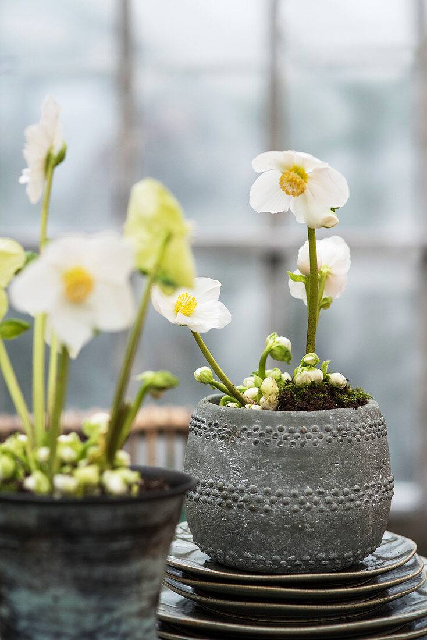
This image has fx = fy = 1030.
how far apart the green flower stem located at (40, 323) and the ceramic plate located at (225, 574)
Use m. 0.231 meters
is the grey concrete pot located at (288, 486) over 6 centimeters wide yes
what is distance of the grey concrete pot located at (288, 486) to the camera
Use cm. 74.2 centimeters
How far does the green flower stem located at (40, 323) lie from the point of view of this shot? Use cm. 67.4 centimeters
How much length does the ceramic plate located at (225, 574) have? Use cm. 18.5 centimeters
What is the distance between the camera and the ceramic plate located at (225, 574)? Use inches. 29.4 inches
